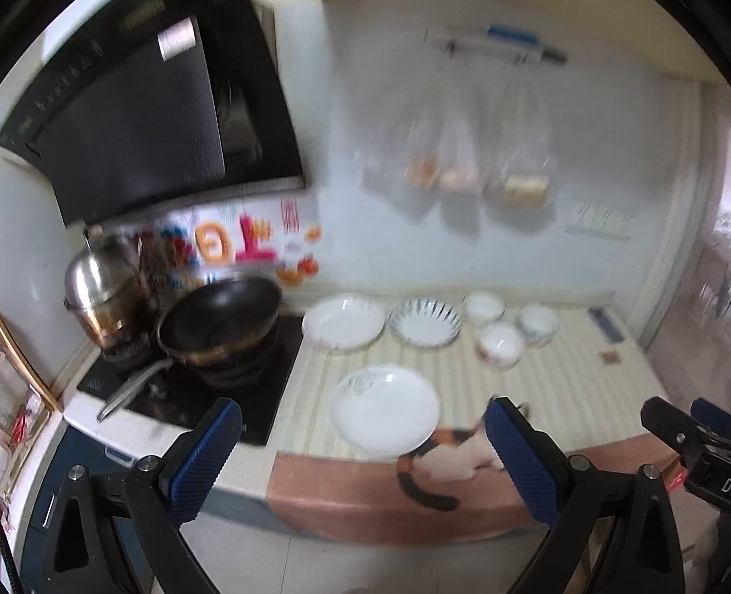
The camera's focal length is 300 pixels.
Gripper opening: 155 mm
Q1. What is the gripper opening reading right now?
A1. 155 mm

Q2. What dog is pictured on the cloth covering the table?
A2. It's a cat, not a dog.

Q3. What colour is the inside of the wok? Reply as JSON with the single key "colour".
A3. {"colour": "black"}

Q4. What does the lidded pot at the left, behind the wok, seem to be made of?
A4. It seems to be made of shiny metal, probably stainless steel.

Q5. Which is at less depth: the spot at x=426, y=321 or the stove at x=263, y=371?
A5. the stove

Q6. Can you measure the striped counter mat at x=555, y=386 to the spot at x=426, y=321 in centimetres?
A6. about 37.8 cm

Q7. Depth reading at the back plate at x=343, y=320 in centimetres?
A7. about 79.1 cm

